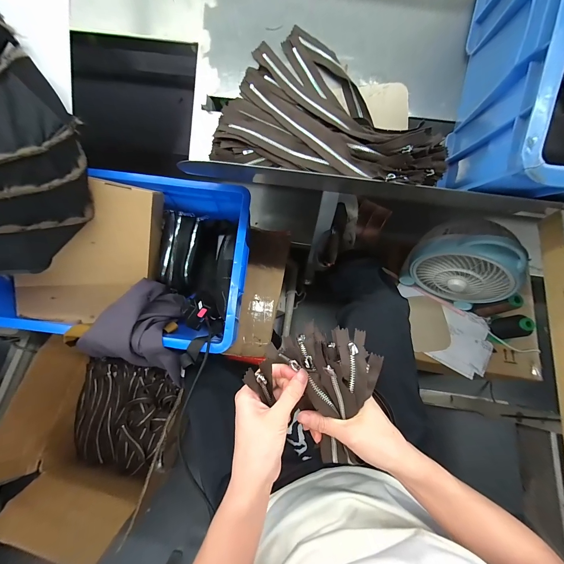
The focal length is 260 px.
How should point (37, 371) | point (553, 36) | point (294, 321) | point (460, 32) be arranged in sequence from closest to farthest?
1. point (553, 36)
2. point (460, 32)
3. point (37, 371)
4. point (294, 321)

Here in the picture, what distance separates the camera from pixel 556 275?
13.98 inches

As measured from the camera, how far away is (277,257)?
0.774 meters

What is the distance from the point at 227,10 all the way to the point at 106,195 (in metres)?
0.409

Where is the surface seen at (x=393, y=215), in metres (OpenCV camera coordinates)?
(0.367, -0.219, 0.851)

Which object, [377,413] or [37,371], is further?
[37,371]

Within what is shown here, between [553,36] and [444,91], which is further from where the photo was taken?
[444,91]

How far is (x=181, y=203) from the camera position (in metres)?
0.651

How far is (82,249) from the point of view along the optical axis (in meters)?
0.561

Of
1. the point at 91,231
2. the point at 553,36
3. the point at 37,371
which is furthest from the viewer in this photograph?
the point at 37,371

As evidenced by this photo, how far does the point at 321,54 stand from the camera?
445 mm

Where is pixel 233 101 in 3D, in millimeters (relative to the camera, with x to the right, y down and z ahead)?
(-89, -331, 473)

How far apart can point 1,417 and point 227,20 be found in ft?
3.617

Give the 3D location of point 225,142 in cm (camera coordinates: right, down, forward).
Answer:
(-10.0, -24.8, 46.0)

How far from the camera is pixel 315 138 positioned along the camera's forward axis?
417 mm

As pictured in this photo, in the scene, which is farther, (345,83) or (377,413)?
(345,83)

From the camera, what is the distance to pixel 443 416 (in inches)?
38.71

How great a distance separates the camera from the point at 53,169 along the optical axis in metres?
0.432

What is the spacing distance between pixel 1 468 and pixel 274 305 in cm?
86.3

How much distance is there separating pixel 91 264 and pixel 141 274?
4.15 inches

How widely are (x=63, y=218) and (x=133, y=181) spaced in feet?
0.545

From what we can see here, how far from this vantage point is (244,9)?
451 millimetres

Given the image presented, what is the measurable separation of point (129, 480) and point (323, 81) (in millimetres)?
1267
